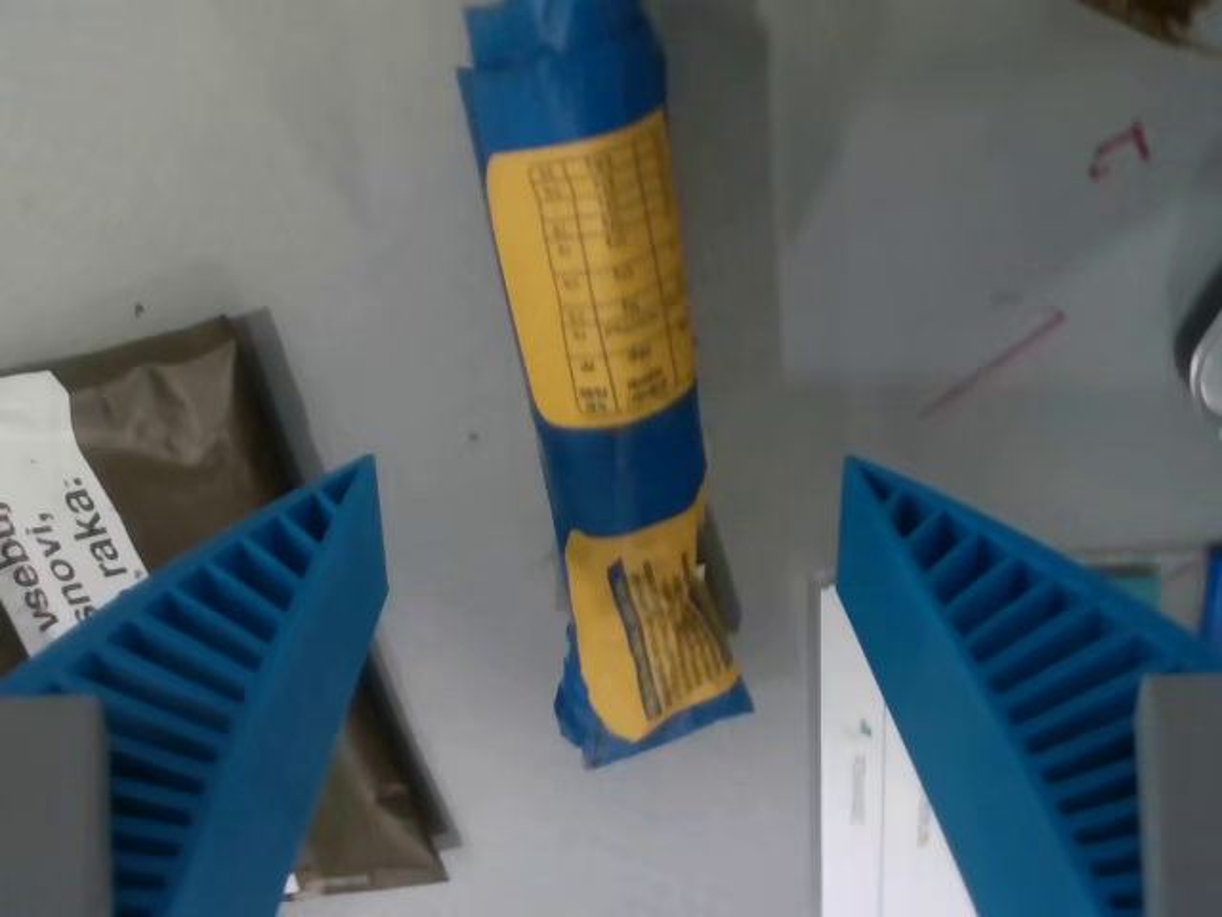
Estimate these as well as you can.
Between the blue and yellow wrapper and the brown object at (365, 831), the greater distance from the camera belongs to the brown object.
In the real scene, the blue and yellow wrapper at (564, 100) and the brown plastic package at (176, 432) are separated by 10.9 cm, point to point.
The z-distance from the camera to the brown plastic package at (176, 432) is 23.3 cm.
